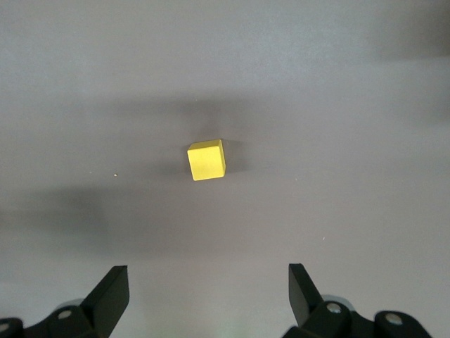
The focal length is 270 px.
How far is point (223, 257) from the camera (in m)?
0.523
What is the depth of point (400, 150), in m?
0.437
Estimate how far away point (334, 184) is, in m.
0.463
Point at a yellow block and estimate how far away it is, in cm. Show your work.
Pixel: (207, 158)
Endpoints: (189, 162), (223, 157)
Span in pixels = √((223 - 189)² + (162 - 157)²) = 34 px
True span ≈ 5.3 cm
Distance = focal length × true span / span in pixels = 270 × 5.3 / 34 = 42.1 cm
